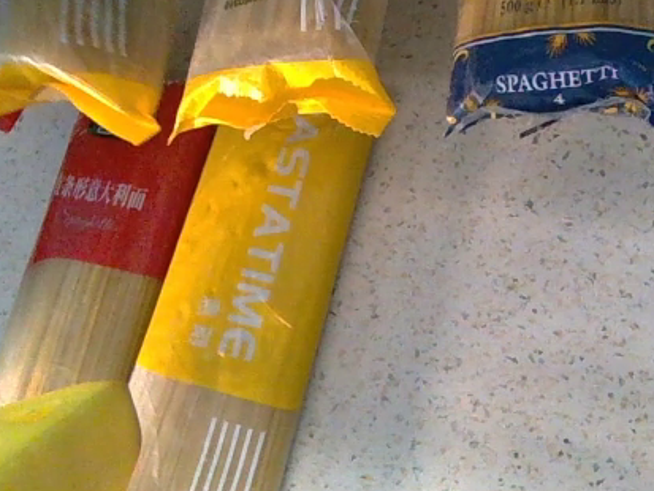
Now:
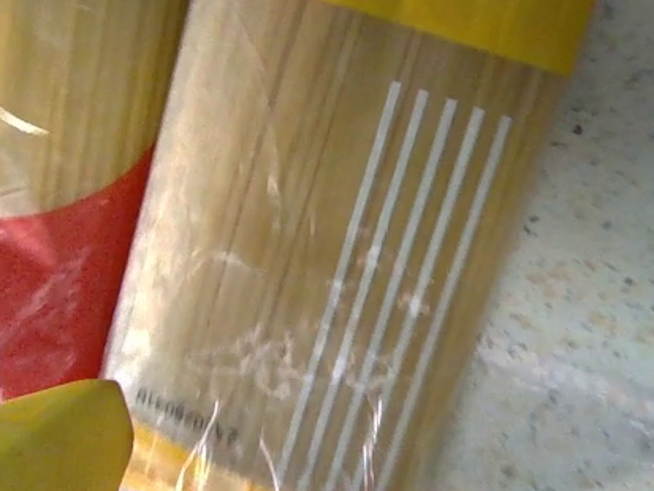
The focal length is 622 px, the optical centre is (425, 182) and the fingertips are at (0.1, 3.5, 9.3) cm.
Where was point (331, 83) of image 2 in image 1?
[185, 420]
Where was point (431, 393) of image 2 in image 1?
out of view
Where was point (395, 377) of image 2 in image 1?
out of view
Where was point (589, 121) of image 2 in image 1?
[316, 430]
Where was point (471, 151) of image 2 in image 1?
[248, 450]
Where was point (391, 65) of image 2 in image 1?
[212, 410]
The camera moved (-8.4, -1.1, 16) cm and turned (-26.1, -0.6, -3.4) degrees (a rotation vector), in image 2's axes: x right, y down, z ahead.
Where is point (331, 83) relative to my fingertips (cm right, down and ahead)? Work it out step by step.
In image 1: (185, 420)
Lens distortion: small
With the camera's turn undone = (185, 420) rotated by (26.1, 0.6, 3.4) degrees = (201, 112)
Parallax in x = 201 - 331 = -130 px
Pixels from centre = 201 - 425 = -224 px
Depth = (focal length * move right - pixels from centre * move ahead) / parallax = (622 * (-8.4) - (-224) * 16) / (-130) = (-5224.8 - (-3584)) / (-130) = -1640.8 / (-130) = 12.6 cm
Right of the camera = (x - centre x) * depth / focal length = (331 - 425) * 12.6 / 622 = -1.9 cm
Down from the camera = (y - centre y) * depth / focal length = (83 - 182) * 12.6 / 622 = -2.0 cm
Offset = (right, down, depth) - fingertips = (-1.9, -2.0, 12.6) - (0.1, 3.5, 9.3) = (-2.0, -5.5, 3.3) cm
Between the fingers? no
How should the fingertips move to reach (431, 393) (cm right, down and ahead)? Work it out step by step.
In image 1: out of view, so can't triangulate
Depth by eye ~ 13.6 cm
Right of the camera = (x - centre x) * depth / focal length = (431 - 425) * 13.6 / 622 = 0.1 cm
Down from the camera = (y - centre y) * depth / focal length = (393 - 182) * 13.6 / 622 = 4.6 cm
Offset = (right, down, depth) - fingertips = (0.1, 4.6, 13.6) - (0.1, 3.5, 9.3) = (0.0, 1.1, 4.3) cm
Between the fingers? no
